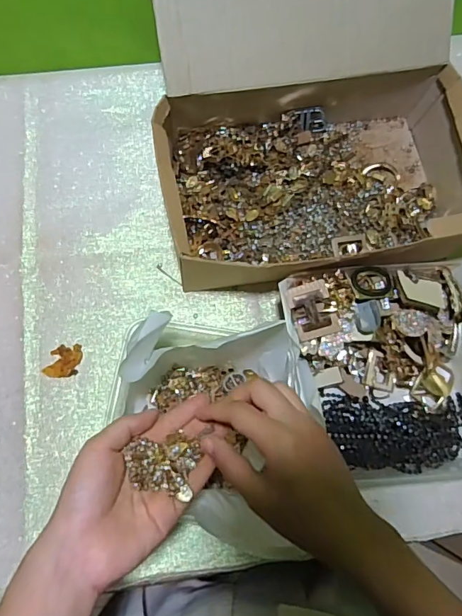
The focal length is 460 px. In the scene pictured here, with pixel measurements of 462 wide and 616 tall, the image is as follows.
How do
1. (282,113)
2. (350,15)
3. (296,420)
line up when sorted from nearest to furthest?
1. (296,420)
2. (350,15)
3. (282,113)

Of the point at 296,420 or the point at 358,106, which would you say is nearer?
the point at 296,420

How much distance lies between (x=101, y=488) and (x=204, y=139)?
39.2 cm

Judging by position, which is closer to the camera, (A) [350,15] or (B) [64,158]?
(A) [350,15]

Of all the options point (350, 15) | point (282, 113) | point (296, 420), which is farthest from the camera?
point (282, 113)

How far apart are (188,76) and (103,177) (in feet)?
0.56

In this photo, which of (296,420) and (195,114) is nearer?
(296,420)

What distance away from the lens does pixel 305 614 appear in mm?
413

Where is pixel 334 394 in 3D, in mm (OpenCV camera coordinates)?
(108, 87, 498)

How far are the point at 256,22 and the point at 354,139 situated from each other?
20.1cm

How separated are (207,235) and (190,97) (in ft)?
0.50

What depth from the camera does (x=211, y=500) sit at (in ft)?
1.34

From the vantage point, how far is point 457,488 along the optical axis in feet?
1.58

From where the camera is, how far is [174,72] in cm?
44.5

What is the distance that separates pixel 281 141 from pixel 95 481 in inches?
16.66

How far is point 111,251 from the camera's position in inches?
20.77

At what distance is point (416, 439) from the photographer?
0.45 metres

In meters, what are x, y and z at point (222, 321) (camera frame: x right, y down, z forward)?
(-0.009, 0.013, 0.511)

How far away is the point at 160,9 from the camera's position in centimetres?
42.2

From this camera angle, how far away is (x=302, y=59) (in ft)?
1.51

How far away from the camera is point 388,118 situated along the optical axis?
584mm

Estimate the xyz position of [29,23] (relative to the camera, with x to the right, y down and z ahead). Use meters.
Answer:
(-0.244, -0.343, 0.509)

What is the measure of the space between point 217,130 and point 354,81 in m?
0.17
